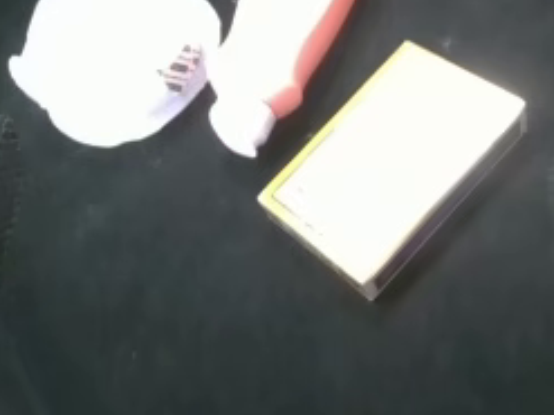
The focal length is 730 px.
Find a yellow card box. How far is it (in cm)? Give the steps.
Pixel: (382, 176)
Endpoints: (313, 251), (473, 75)
Size in the image = sqrt((473 - 313)**2 + (251 - 75)**2) = 238 px
True size ~ 9.6 cm
Distance = focal length * true size / size in the image = 730 * 9.6 / 238 = 29.4 cm
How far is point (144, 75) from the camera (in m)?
0.348
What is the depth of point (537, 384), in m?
0.246
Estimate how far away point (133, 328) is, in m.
0.318
